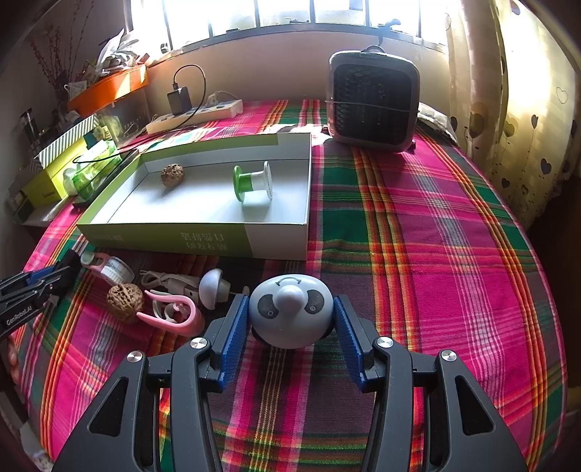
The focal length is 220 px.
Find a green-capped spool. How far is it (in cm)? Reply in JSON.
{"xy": [252, 182], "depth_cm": 18.9}
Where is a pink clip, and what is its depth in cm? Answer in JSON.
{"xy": [174, 314], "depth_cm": 12.2}
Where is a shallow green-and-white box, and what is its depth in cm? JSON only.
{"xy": [203, 240], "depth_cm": 14.6}
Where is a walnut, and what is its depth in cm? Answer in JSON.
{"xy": [173, 175], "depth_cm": 22.3}
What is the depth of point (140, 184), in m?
0.25
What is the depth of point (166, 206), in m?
0.21
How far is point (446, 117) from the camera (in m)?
0.30
